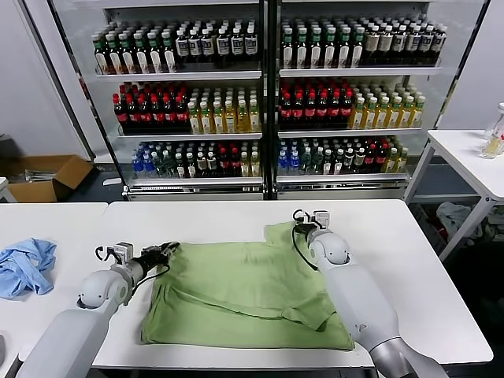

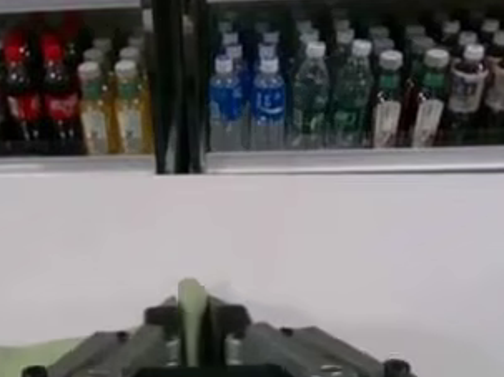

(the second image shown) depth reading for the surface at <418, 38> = 109.2 centimeters
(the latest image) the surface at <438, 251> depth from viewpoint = 26.8 centimeters
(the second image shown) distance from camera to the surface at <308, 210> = 29.2 centimeters
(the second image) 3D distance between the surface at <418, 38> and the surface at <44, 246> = 97.6 centimeters
